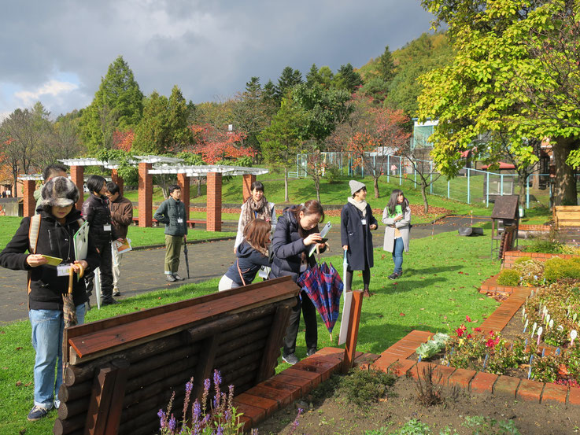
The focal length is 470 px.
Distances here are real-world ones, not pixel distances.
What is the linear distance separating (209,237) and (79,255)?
45.1 feet

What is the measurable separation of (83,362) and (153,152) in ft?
137

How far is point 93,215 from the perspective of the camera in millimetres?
6660

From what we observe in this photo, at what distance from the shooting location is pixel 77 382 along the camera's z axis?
2105 millimetres

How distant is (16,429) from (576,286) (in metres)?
6.60

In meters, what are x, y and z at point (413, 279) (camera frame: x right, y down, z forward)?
(2.33, 1.17, 8.95)

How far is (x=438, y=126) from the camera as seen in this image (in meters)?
18.7

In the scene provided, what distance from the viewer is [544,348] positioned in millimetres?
4176

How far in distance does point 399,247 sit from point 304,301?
484 cm

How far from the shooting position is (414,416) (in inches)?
118

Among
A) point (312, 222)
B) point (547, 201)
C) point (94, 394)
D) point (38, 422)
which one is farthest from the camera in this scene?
point (547, 201)

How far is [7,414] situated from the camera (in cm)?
359

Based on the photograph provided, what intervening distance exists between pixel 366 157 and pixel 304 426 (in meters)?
35.7

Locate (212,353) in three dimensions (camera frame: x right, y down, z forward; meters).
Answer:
(-0.45, 0.80, 2.77)

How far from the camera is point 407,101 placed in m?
48.8

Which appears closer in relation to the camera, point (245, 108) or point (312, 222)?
point (312, 222)

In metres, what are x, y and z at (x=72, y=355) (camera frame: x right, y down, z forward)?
(-0.94, 0.60, 2.04)

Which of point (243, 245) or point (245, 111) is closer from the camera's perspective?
point (243, 245)

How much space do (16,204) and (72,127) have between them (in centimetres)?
2554

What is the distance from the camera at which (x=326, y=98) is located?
39.3 meters

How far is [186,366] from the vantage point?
268cm

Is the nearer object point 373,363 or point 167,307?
point 167,307

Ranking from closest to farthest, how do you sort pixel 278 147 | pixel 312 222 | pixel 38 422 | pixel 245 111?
pixel 38 422
pixel 312 222
pixel 278 147
pixel 245 111
